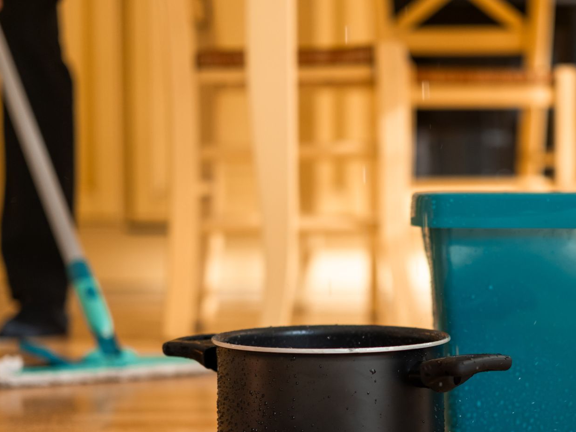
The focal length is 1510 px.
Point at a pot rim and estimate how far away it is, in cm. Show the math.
Pixel: (370, 350)
Edges: (211, 340), (448, 340)
Apparent size = 448 - 211 = 237 px
Actual size ≈ 21.0 cm
Depth = focal length · actual size / apparent size = 1510 · 21.0 / 237 = 133.8 cm
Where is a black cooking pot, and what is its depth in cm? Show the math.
Pixel: (332, 411)
Edges: (220, 411), (507, 368)
Apparent size = √((507 - 220)² + (411 - 368)²) = 290 px
Actual size ≈ 24.5 cm
Depth = focal length · actual size / apparent size = 1510 · 24.5 / 290 = 127.6 cm
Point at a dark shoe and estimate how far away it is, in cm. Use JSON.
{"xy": [35, 323], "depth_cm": 262.3}
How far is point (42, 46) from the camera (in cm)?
256.9
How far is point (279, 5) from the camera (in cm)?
209.1
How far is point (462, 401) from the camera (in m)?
1.477
